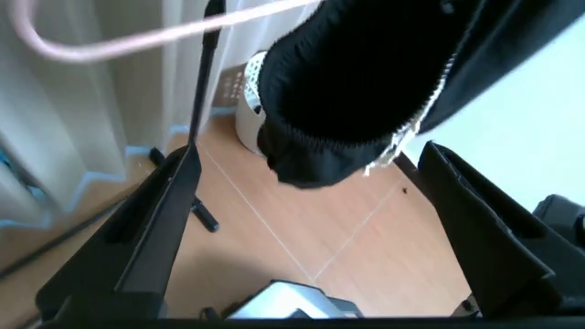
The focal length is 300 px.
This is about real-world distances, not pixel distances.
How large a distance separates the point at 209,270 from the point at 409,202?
106.4 centimetres

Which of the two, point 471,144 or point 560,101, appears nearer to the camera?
point 560,101

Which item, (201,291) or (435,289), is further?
(435,289)

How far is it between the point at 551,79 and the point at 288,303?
1204 millimetres

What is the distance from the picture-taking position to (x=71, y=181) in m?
0.928

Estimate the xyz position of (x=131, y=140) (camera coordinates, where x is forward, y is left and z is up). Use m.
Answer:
(0.992, 0.532, 0.084)

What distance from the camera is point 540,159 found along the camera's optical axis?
120.4 cm

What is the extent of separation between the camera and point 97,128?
2.711 ft

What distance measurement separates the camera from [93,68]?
2.183 feet

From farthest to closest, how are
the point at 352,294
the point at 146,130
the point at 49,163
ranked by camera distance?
1. the point at 352,294
2. the point at 146,130
3. the point at 49,163

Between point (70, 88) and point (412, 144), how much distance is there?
1.488 metres

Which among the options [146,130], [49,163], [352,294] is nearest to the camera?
[49,163]

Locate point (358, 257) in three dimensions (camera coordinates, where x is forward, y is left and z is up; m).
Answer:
(1.311, -0.303, -0.406)

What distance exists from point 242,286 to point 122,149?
0.641 meters

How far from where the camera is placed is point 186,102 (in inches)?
41.80

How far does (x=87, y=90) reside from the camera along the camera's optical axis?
70.1 cm

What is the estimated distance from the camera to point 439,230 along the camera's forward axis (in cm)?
155.1

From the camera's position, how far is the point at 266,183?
1.341 meters

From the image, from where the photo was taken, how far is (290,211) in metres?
1.311

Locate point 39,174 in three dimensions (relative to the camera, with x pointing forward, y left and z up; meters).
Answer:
(0.803, 0.682, -0.024)

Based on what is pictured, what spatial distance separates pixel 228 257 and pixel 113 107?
25.62 inches

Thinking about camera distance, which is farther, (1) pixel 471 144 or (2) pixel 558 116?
(1) pixel 471 144

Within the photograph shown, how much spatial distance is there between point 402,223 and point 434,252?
0.210 m
